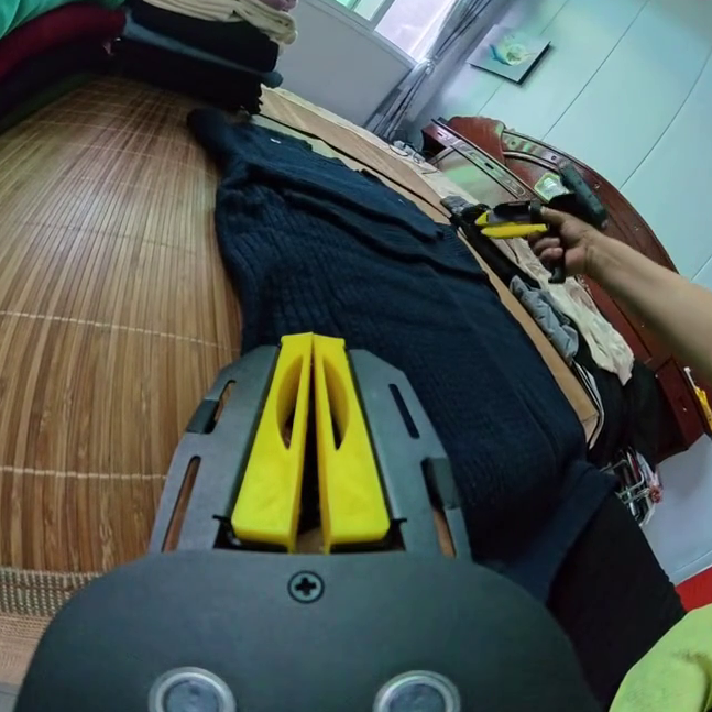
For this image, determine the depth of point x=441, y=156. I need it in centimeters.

Roughly 213.4 cm.

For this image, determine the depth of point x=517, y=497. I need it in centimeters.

Roughly 24.6 cm.

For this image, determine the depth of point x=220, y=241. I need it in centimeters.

Roughly 22.8 cm.

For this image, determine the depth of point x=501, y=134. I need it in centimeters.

Roughly 190.8 cm.

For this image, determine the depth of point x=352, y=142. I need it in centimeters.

Roughly 104.3 cm.

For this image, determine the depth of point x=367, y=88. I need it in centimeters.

Roughly 221.2 cm.

